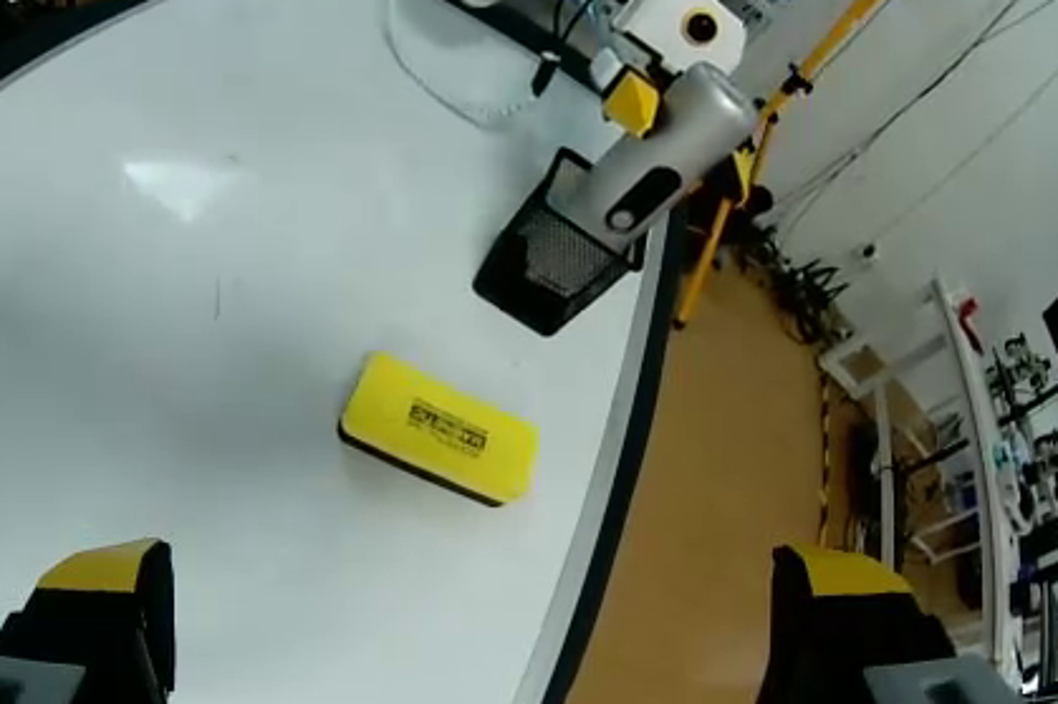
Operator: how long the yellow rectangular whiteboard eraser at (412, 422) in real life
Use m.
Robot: I'd guess 0.107 m.
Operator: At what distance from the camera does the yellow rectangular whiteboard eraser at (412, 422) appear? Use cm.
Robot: Roughly 28.0 cm.
